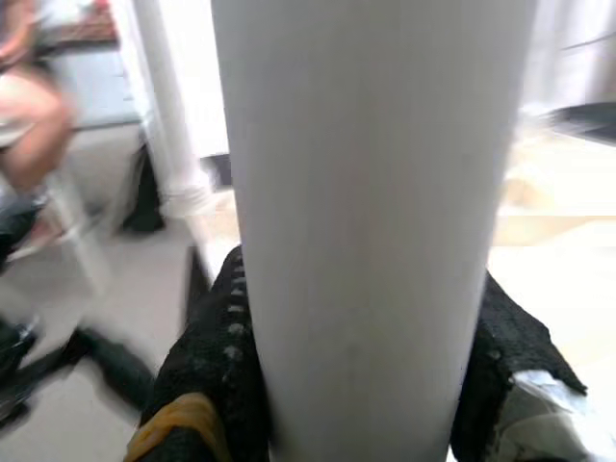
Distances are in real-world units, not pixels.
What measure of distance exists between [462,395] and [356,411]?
0.060ft

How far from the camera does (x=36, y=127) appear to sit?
0.86 meters

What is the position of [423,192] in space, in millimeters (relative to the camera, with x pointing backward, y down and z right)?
(-51, -5, 15)

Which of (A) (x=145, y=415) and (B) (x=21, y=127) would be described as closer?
(A) (x=145, y=415)

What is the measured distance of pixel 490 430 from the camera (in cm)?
5.6

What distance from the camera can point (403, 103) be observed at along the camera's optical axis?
4.6 cm

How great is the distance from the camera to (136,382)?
194 mm

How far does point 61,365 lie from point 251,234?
20.4cm

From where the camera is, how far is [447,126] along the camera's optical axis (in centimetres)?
4.8

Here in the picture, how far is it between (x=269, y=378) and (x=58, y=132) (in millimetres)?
1026

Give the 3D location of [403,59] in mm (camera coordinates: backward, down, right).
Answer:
(-44, -19, 11)

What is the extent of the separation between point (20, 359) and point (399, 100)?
22.5cm

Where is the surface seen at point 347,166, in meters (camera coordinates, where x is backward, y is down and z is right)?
(-0.050, -0.008, 0.005)

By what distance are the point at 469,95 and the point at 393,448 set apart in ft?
0.17

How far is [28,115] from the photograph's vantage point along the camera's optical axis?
0.85m

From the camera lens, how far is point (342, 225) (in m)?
0.05

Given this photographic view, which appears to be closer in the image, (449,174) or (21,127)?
(449,174)

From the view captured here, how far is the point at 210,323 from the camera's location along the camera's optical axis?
0.197 ft

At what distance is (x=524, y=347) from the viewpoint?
0.06 metres

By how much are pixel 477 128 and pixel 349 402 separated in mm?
41

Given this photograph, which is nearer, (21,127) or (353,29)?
(353,29)
